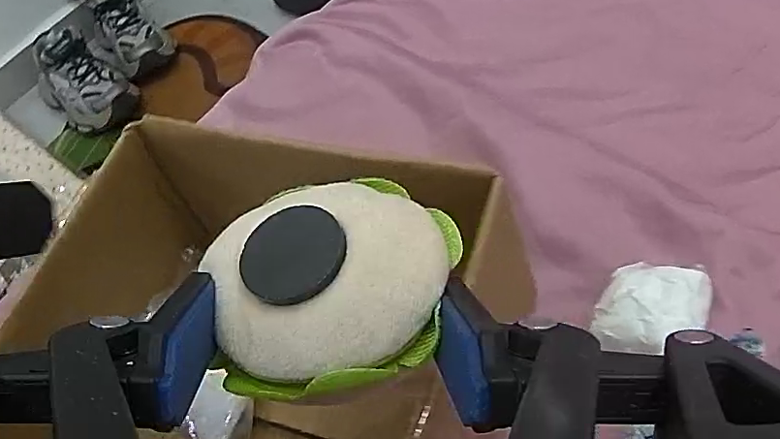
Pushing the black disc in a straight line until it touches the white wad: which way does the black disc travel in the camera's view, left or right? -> right
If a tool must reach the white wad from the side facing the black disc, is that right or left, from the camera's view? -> left
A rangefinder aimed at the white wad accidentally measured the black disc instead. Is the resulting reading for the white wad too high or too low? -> too low
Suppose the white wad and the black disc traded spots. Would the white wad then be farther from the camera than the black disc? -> no
